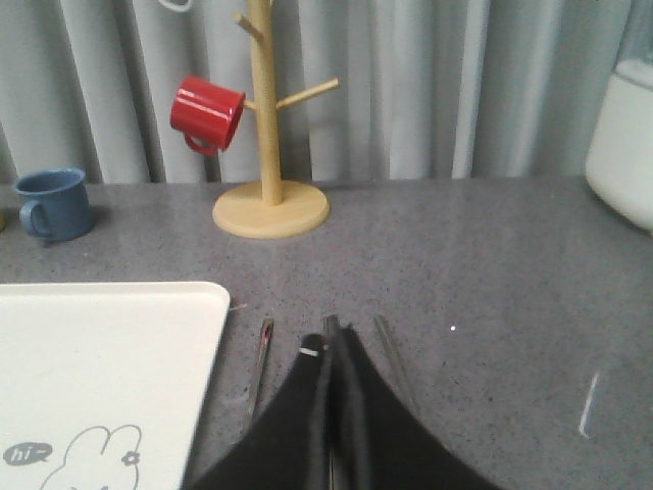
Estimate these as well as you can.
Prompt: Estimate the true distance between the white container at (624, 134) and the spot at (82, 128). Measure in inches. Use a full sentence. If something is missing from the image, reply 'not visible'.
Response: The direct distance between the white container at (624, 134) and the spot at (82, 128) works out to 27.7 inches.

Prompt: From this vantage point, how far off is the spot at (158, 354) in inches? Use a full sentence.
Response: The depth of the spot at (158, 354) is 16.5 inches.

